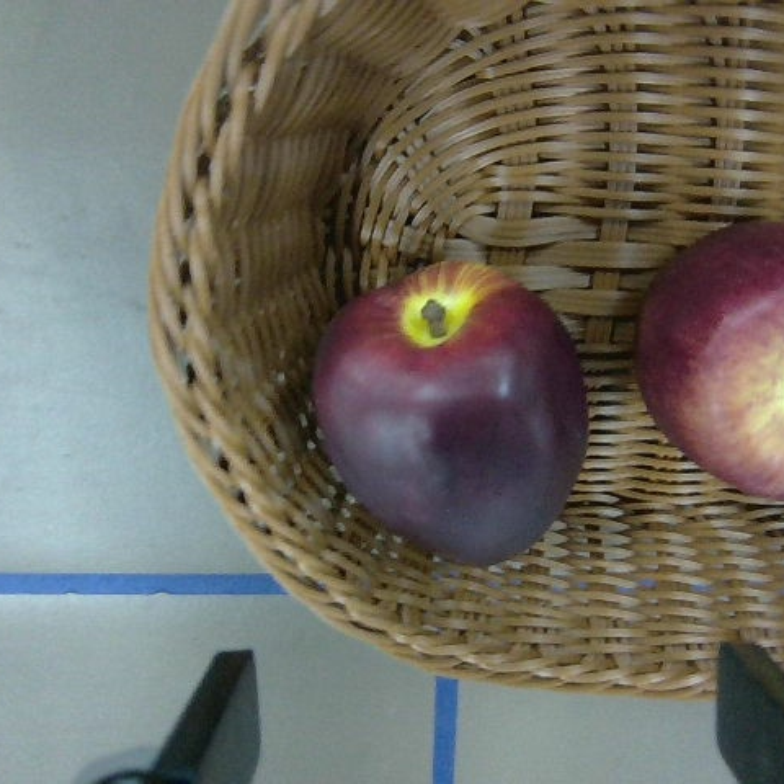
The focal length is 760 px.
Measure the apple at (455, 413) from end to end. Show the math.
True size ≈ 8.2 cm
Edges: (400, 282), (515, 552)
Apparent size = √((515 - 400)² + (552 - 282)²) = 293 px
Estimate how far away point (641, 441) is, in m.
0.27
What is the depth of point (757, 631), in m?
0.26
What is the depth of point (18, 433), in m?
0.27
